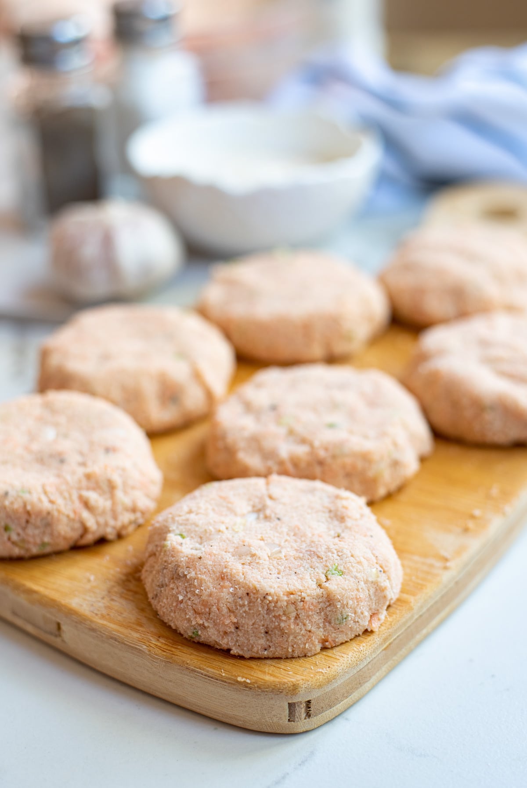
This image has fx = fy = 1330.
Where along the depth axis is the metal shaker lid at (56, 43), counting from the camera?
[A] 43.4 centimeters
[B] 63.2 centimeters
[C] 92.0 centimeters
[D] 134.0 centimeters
B
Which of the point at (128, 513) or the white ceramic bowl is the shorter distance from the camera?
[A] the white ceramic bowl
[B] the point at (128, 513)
B
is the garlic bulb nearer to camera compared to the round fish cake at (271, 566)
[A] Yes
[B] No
B
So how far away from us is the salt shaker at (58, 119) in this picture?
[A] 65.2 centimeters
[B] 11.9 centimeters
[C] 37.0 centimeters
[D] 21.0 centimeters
A
